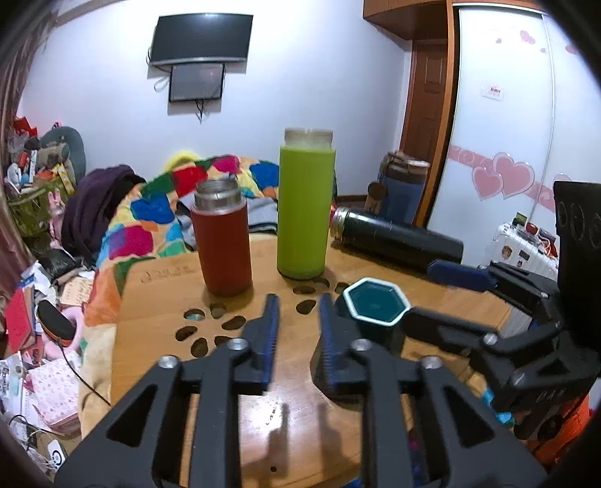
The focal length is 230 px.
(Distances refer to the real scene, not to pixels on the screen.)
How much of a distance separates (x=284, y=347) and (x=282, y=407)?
0.209 feet

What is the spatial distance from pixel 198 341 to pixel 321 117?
208.7 cm

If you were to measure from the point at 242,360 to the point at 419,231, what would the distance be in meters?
0.315

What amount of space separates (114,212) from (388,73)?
2.649 meters

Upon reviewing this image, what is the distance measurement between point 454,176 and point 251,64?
1.700m

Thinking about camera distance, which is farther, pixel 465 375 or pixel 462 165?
pixel 462 165

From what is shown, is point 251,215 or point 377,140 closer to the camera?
point 251,215

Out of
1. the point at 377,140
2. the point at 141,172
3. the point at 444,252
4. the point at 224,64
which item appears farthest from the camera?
the point at 377,140

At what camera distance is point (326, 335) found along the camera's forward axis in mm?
87

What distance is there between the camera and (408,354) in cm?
19.7

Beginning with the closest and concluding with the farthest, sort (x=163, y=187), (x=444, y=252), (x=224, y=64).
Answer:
(x=444, y=252) → (x=163, y=187) → (x=224, y=64)

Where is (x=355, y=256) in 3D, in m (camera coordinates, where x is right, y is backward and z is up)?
(0.085, -0.355, -0.021)

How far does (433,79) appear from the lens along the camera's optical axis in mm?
1622

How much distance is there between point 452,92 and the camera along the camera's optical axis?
1.019 metres

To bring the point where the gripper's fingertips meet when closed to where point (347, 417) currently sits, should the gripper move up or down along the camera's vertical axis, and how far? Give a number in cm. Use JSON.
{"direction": "down", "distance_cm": 10.5}

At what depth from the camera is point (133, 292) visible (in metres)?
0.243

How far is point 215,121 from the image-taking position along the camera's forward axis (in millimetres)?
1524

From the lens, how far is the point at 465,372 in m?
0.169

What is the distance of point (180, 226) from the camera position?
24.48 inches

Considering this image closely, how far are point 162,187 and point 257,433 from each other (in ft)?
2.657

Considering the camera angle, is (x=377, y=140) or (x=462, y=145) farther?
(x=377, y=140)

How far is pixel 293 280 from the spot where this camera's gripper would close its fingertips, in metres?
0.167

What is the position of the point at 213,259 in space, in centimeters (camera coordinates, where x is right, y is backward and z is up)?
(-9.2, -23.2, -1.8)

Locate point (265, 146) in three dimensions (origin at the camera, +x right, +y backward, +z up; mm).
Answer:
(-296, -1809, 805)

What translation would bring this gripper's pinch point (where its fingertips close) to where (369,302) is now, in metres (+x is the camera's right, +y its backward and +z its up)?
(0.049, -0.028, -0.008)

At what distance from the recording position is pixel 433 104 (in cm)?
173.6

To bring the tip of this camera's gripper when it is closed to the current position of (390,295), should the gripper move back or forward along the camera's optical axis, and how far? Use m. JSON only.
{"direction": "forward", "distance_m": 0.022}
